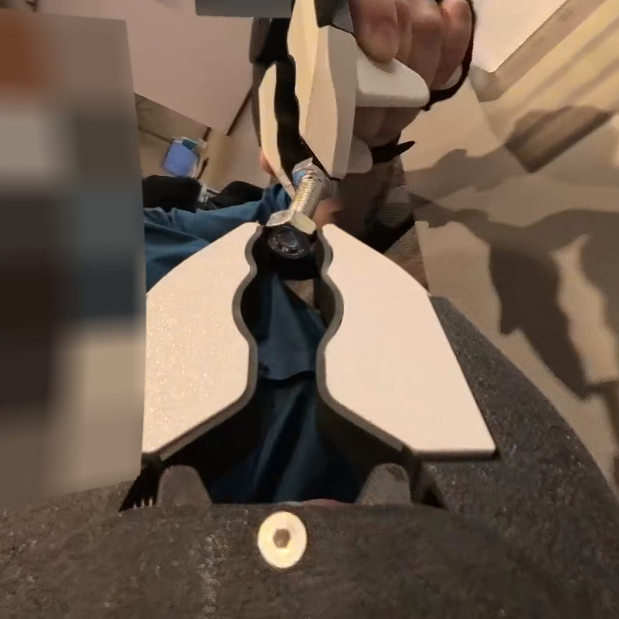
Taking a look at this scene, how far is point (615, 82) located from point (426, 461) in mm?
291

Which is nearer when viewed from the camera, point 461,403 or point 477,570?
point 477,570

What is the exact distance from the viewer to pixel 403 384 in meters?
0.077

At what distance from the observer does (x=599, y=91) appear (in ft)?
0.807

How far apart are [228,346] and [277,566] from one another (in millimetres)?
40

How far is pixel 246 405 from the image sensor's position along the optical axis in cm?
7.4

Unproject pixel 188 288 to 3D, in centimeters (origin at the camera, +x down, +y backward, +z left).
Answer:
(-0.6, -9.6, 2.9)

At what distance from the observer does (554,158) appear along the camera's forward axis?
26.4 centimetres

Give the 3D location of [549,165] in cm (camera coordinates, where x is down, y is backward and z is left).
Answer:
(-9.9, -26.5, -16.0)

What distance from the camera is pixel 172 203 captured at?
3.822 feet

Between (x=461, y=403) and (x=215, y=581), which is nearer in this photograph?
(x=215, y=581)

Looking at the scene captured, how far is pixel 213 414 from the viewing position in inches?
2.80

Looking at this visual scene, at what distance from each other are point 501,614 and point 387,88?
162mm

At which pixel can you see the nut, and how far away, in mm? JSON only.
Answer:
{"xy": [290, 219], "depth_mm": 133}

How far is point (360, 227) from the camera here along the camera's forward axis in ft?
1.448

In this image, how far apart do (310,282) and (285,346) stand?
21.4 cm

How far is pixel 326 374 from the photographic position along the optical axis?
0.078 meters
